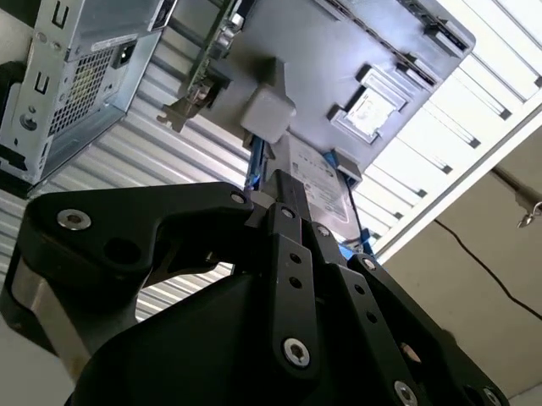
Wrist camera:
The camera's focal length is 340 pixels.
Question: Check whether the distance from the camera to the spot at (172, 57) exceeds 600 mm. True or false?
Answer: False

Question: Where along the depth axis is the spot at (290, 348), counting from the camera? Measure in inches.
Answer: Depth: 2.5 in.

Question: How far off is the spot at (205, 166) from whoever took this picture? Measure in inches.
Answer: Maybe 15.3 in.

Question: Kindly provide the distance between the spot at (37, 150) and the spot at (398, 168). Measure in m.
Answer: It comes to 0.345 m.

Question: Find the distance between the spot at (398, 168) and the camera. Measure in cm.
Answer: About 38.8 cm from the camera.

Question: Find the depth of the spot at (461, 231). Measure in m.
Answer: About 1.436 m from the camera.

